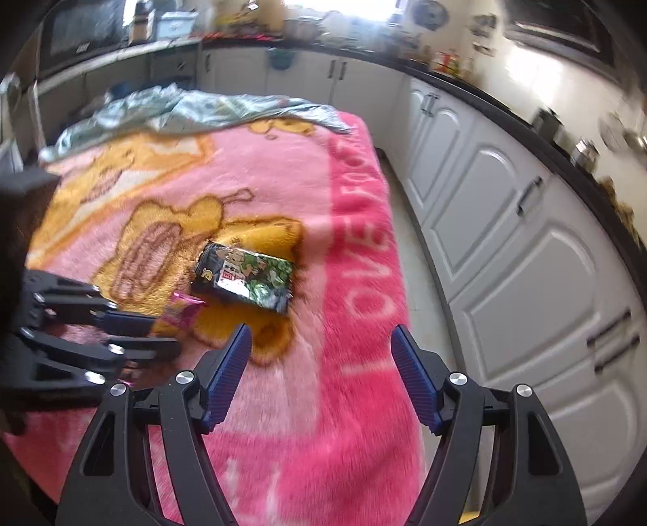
[request] Need depth of the spot at pixel (x=225, y=428) from the camera. [inches] Roughly is fine.
[reply] Roughly 5 inches.
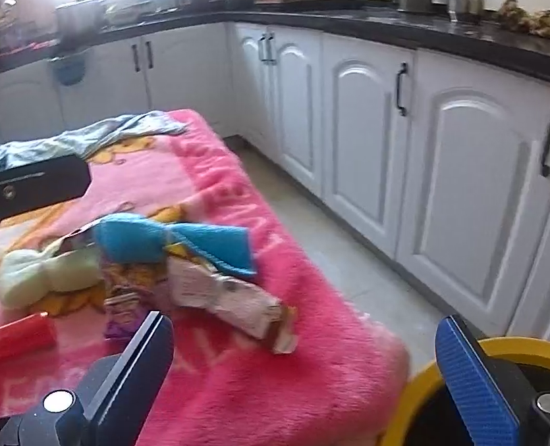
[request] Need depth of the spot at pixel (x=147, y=35) from the camera. [inches] Roughly is fine.
[reply] Roughly 64 inches.
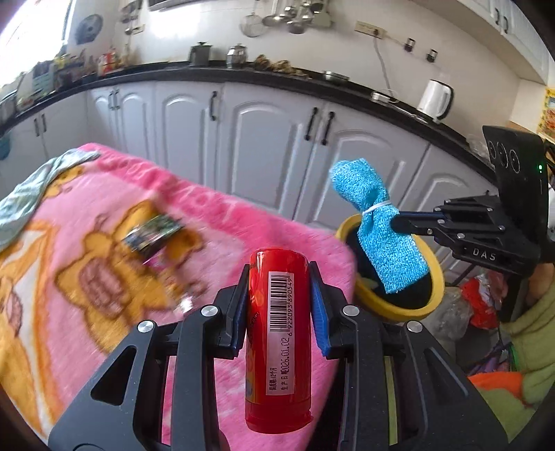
[request] Need depth of the spot at pixel (x=316, y=161) from the camera. [inches] Roughly is fine.
[reply] Roughly 30 inches.
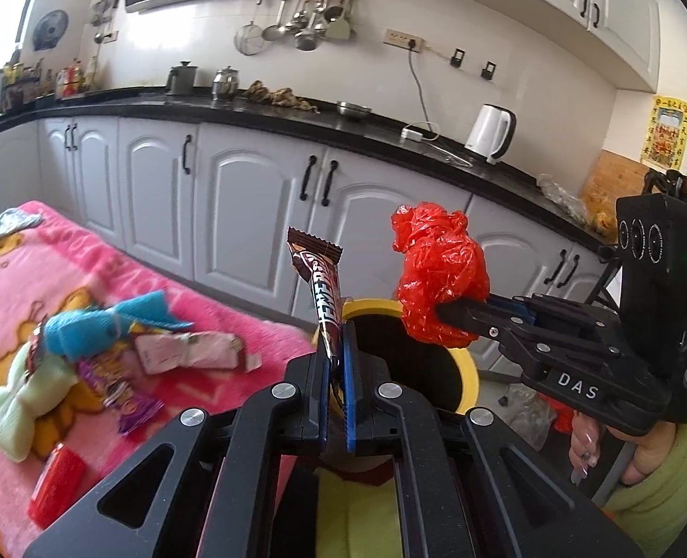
[request] Need depth of the spot at pixel (x=408, y=348) from the camera. [inches] Roughly is fine.
[reply] Roughly 21 inches.
